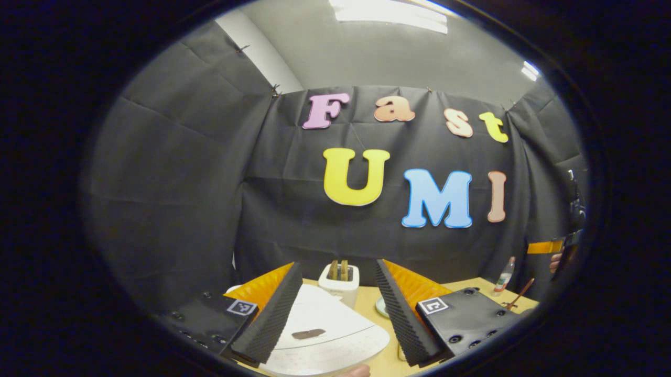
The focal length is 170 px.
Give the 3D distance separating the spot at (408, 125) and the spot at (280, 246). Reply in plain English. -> I'd say 107.0 cm.
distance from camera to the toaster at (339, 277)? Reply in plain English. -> It's about 52.3 cm away.
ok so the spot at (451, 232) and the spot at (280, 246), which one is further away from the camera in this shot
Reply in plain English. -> The farther one is the spot at (280, 246).
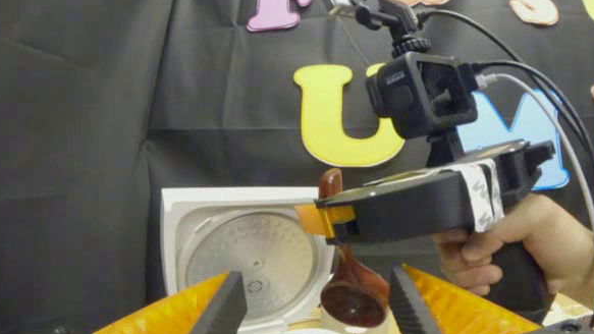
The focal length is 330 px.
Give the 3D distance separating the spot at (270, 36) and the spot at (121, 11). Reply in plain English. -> I'd say 50.4 cm.
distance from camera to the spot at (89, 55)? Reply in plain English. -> It's about 71.6 cm away.
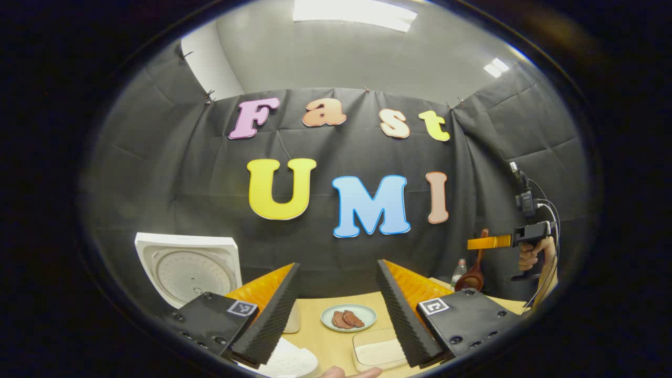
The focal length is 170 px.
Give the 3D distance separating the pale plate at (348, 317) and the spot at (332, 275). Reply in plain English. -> I'd say 26.4 cm.
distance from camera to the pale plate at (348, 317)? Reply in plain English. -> It's about 48.2 cm away.
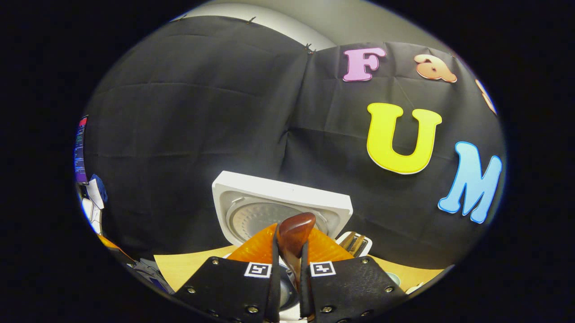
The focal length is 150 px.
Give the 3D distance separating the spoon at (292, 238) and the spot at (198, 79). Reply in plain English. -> I'd say 100.2 cm.
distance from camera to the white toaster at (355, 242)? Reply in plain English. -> It's about 33.7 cm away.
